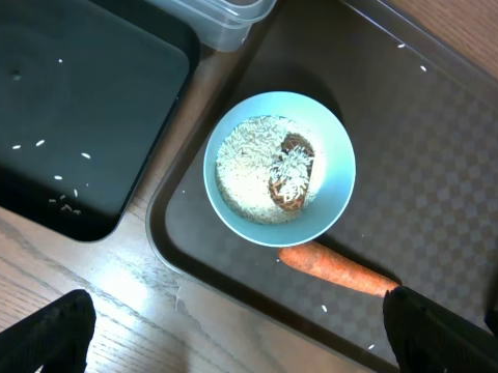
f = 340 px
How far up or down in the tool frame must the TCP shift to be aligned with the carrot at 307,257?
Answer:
down 4.2 inches
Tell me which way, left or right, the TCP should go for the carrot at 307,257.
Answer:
right
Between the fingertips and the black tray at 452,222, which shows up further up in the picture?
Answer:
the black tray at 452,222
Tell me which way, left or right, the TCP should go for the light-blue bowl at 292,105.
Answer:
right
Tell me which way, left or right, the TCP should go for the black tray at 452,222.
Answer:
right
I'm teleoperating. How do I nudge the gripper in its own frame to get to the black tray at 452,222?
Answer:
right 8.3 inches; down 4.1 inches; forward 8.4 inches
